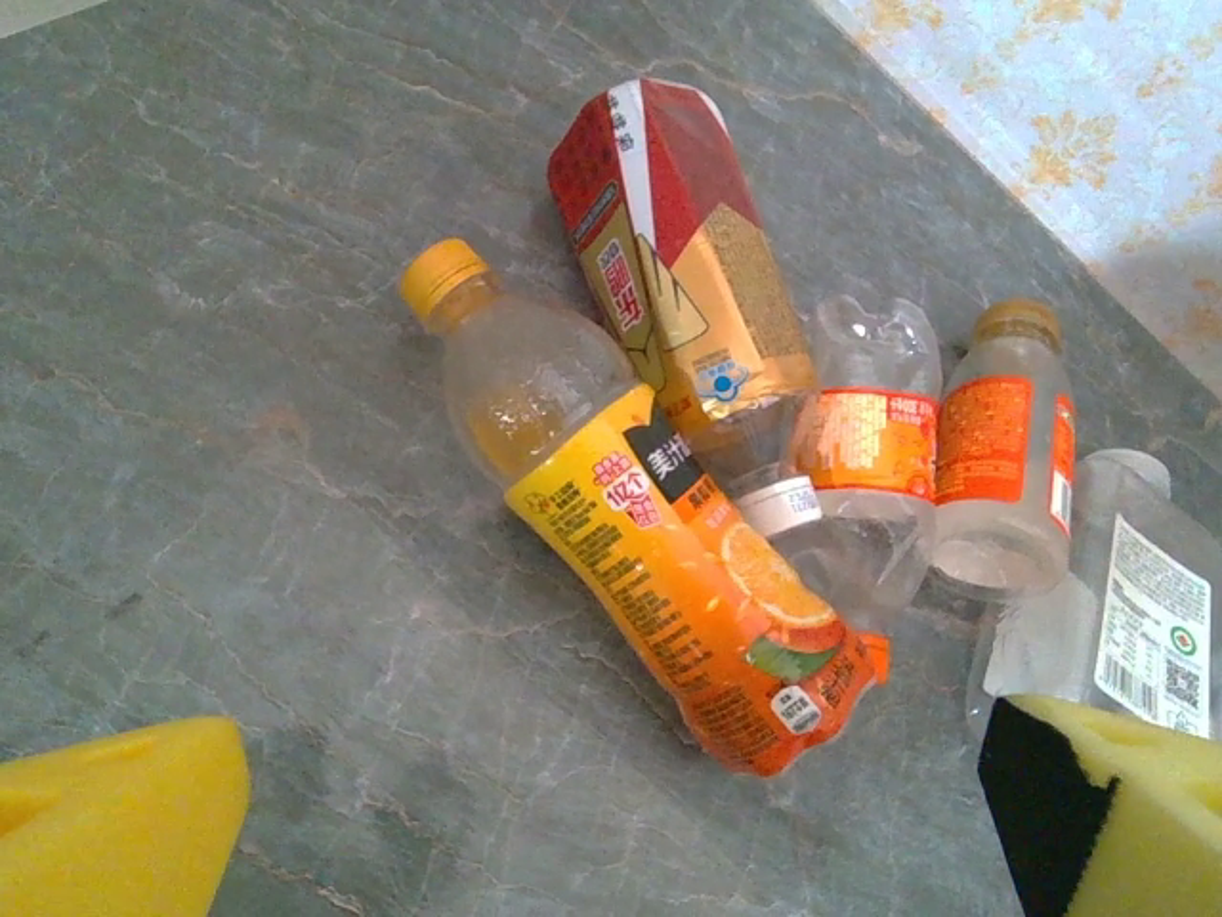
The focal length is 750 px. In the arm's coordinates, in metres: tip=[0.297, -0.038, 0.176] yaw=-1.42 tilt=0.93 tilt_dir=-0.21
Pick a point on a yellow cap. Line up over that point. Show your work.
Yellow cap: at (445, 279)
Going straight down, the gripper lands at: (395, 761)
Offset right in the image ~ -0.005 m (measured in the arm's xy plane; from this camera angle, the point appears right of the landing spot)
Offset up in the image ~ 0.148 m
Image right, in the arm's axes = (cos(yaw), sin(yaw)) = (cos(-1.42), sin(-1.42)) = (0.150, -0.989)
Image up, in the arm's axes = (-sin(yaw), cos(yaw)) = (0.989, 0.150)
Move = offset right * image right + offset up * image up = -0.005 * (0.150, -0.989) + 0.148 * (0.989, 0.150) = (0.146, 0.027) m
Target = tip + move = (0.297, -0.038) + (0.146, 0.027) = (0.443, -0.011) m
Distance to move = sqrt(0.146**2 + 0.027**2) = 0.148 m
Lined up before moving (within 0.02 m)? 0.148 >= 0.02, so no
